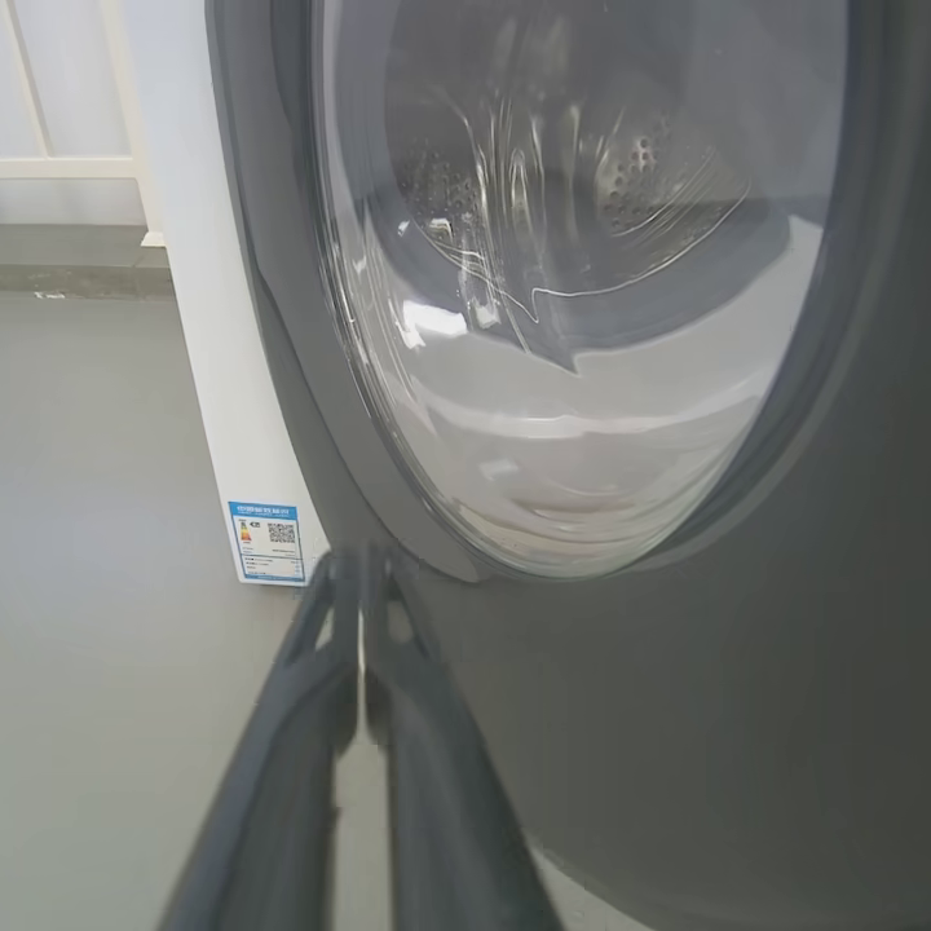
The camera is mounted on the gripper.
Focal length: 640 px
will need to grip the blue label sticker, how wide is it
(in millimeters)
69
